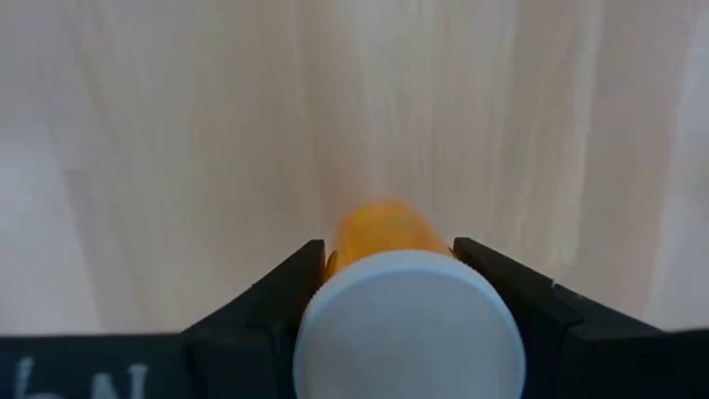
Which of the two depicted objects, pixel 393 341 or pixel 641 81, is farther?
pixel 641 81

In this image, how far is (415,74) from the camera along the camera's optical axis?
5.67 inches

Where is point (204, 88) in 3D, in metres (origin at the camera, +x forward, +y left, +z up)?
(0.140, 0.059, 0.043)

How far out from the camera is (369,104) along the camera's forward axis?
0.477ft

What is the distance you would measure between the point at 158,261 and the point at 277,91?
8.9cm

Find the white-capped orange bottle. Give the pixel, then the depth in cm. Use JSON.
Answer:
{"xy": [390, 290], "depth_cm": 6.9}

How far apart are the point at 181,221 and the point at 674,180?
0.262m

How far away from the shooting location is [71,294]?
20.5cm

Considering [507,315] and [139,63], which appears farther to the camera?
[139,63]

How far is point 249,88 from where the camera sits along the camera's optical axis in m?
0.141

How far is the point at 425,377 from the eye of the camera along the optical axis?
72 mm

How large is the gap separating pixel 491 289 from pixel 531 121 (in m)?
0.118

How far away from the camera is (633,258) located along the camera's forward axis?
0.215 m

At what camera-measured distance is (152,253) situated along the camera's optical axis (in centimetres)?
15.5

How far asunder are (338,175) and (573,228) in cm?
14.8

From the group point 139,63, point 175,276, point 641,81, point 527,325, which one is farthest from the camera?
point 641,81

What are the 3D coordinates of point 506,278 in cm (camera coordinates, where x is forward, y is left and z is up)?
(8.0, -3.4, -1.8)

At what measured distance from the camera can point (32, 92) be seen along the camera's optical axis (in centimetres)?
17.8
